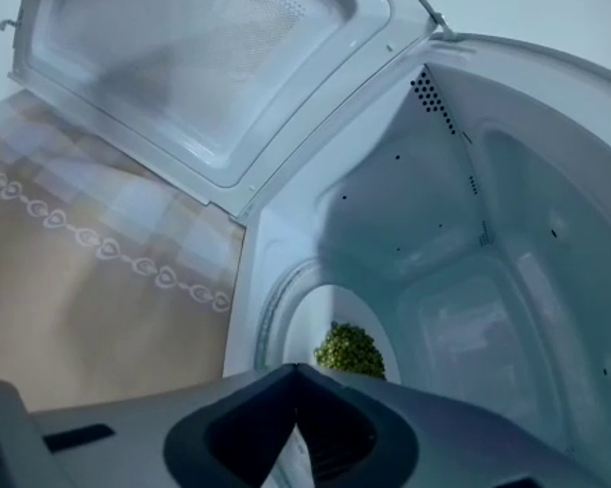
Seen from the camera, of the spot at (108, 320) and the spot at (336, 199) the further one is the spot at (336, 199).
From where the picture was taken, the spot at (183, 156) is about 16.5 centimetres away.
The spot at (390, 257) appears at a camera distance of 27.6 centimetres.
